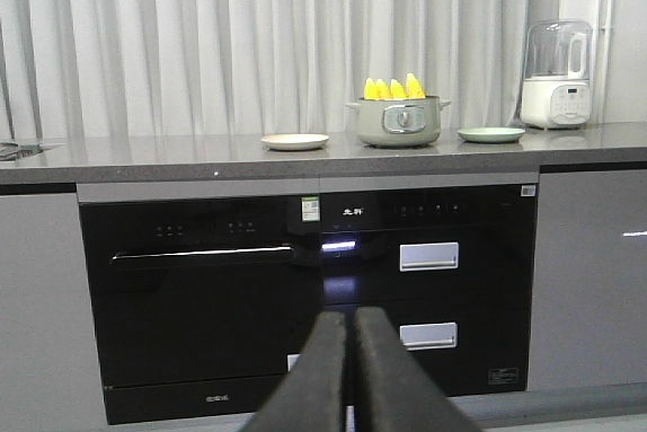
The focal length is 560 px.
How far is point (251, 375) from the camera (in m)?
1.537
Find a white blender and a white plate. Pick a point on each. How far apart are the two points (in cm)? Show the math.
White blender: pixel (555, 93), depth ≈ 186.5 cm
White plate: pixel (284, 141), depth ≈ 154.1 cm
Difference across the image ≈ 88.3 cm
Depth difference = 186.5 - 154.1 = 32.4 cm
Distance = √(difference across the image² + depth difference²) = √(88.3² + 32.4²) = 94.1 cm
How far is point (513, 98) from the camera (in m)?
2.065
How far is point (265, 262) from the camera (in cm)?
145.9
